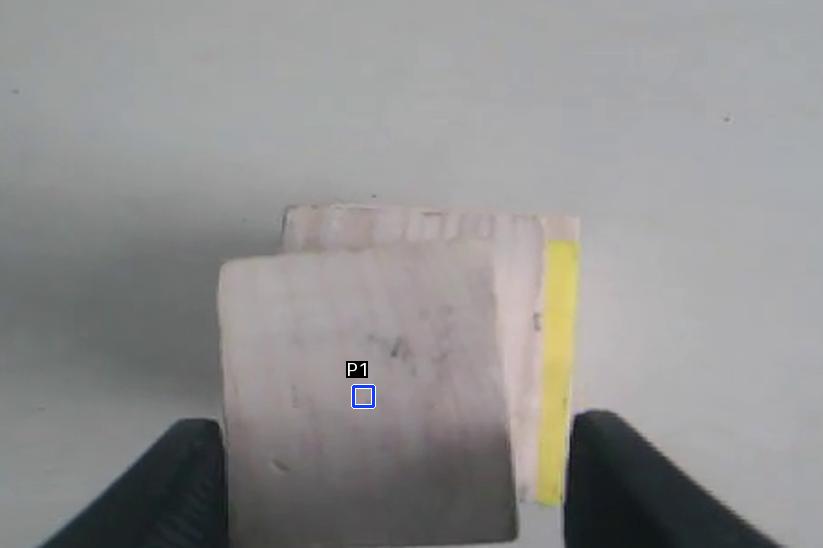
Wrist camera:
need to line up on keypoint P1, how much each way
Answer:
0.5 cm left and 1.2 cm up should do it.
